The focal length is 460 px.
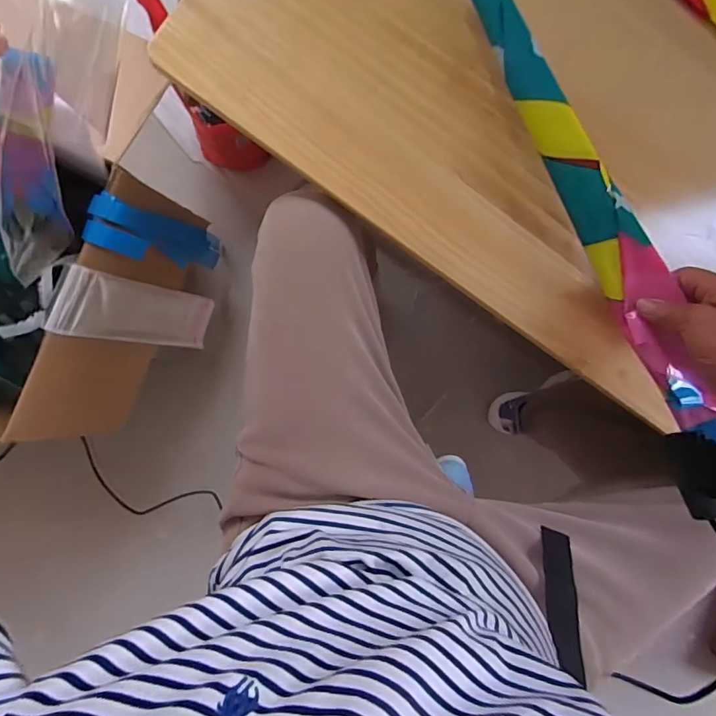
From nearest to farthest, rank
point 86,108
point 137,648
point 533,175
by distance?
point 137,648 < point 533,175 < point 86,108

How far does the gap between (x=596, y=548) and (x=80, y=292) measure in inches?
27.07

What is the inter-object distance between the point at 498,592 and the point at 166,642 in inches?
10.17

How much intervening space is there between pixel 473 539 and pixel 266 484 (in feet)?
0.652

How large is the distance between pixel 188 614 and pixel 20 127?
0.504 metres

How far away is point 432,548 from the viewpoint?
39.8 cm

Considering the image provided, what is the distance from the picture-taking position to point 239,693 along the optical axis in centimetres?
22.4

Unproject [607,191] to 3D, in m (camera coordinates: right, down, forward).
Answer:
(0.234, -0.158, 0.430)

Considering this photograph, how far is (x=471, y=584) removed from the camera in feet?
1.267

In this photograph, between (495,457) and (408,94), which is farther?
(495,457)

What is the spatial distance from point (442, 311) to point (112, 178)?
0.655 meters

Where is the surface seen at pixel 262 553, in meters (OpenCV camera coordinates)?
(-0.082, 0.163, 0.409)

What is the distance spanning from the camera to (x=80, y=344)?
63.3 cm

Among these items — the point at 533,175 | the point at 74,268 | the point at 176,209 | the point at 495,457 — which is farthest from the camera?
the point at 495,457

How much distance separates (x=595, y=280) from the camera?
0.463 m

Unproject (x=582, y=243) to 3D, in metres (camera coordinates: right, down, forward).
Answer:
(0.221, -0.115, 0.455)

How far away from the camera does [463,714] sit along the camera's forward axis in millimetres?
253

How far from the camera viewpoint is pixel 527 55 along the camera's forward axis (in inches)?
16.44

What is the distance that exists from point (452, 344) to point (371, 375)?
54.9cm

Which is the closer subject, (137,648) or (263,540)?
(137,648)

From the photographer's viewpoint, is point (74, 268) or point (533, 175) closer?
point (533, 175)

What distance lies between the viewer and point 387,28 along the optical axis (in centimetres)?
43.3

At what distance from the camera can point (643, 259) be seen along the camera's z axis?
433mm
